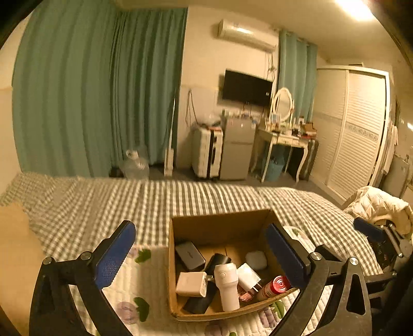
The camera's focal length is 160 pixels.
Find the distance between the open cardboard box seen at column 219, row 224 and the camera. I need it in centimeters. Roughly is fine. 32cm
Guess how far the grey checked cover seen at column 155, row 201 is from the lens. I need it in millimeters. 449mm
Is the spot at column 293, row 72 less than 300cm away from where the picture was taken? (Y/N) Y
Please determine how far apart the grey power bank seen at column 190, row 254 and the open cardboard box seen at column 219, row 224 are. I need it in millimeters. 86mm
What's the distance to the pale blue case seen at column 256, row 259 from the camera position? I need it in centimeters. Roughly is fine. 31cm
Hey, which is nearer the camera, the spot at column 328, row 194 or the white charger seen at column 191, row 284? The white charger seen at column 191, row 284
